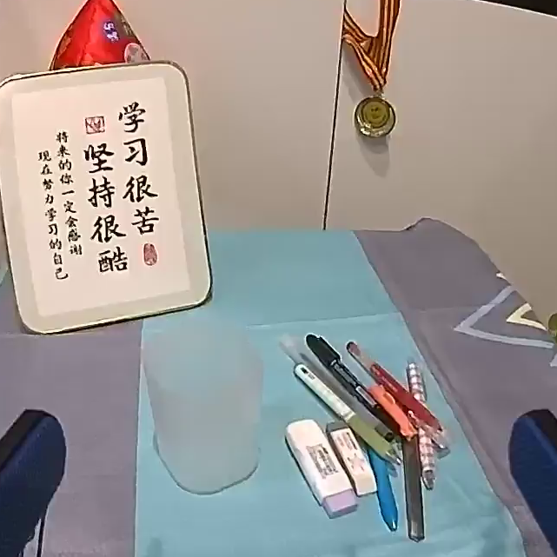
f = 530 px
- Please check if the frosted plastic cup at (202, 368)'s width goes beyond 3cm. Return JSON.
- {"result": true}
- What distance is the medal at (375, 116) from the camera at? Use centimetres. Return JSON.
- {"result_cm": 77.2}
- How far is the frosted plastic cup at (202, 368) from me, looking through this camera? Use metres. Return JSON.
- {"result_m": 0.343}
